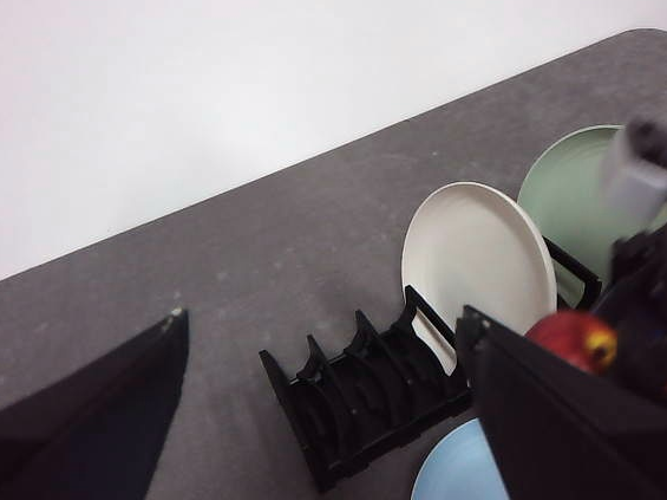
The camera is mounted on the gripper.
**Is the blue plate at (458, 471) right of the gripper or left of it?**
Right.

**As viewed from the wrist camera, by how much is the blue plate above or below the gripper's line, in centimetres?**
30.6 cm down.

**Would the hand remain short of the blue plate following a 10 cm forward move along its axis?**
Yes.

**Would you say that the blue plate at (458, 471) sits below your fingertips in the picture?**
Yes.

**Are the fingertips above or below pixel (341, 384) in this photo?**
Above.

